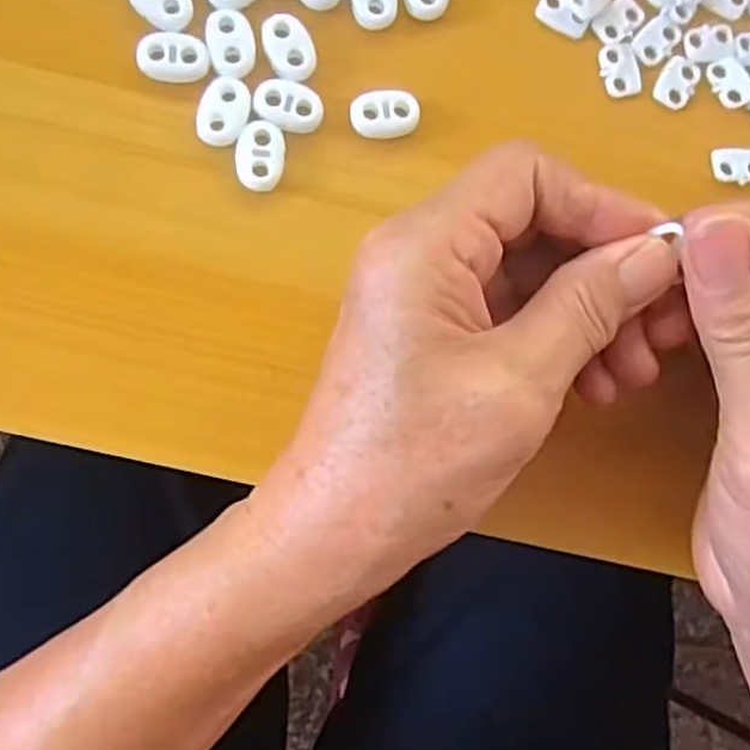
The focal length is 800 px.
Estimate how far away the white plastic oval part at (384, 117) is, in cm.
26.4
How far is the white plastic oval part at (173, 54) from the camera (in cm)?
25.5
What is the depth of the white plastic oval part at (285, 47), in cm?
25.9
